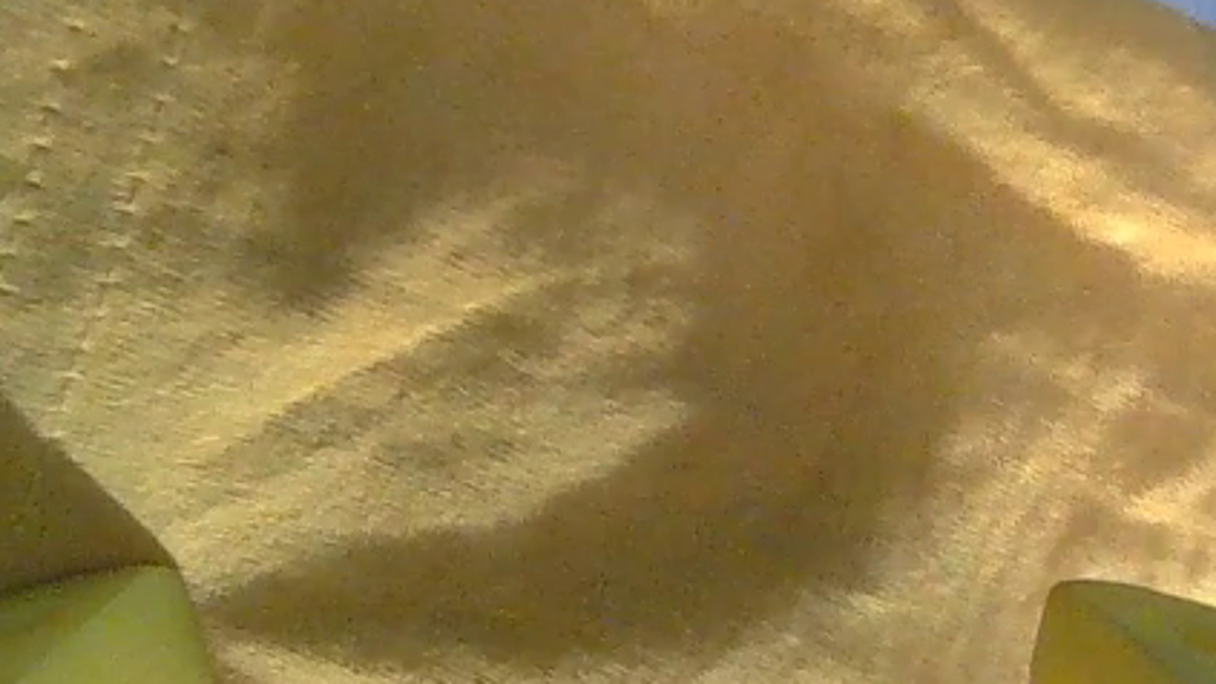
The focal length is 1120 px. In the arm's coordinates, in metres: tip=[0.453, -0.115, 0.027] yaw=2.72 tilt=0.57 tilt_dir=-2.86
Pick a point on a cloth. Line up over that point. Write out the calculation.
Cloth: at (375, 162)
Going straight down, the gripper lands at: (538, 570)
Offset right in the picture ~ -0.014 m
Offset up in the picture ~ 0.040 m
Picture right, in the arm's axes = (cos(yaw), sin(yaw)) = (cos(2.72), sin(2.72)) = (-0.912, 0.409)
Picture up, in the arm's axes = (-sin(yaw), cos(yaw)) = (-0.409, -0.912)
Move = offset right * picture right + offset up * picture up = -0.014 * (-0.912, 0.409) + 0.040 * (-0.409, -0.912) = (-0.004, -0.042) m
Goal = tip + move = (0.453, -0.115) + (-0.004, -0.042) = (0.449, -0.157) m
Length of the move = sqrt((-0.004)**2 + (-0.042)**2) = 0.042 m
Already lined up (within 0.02 m)? 0.042 >= 0.02, so no
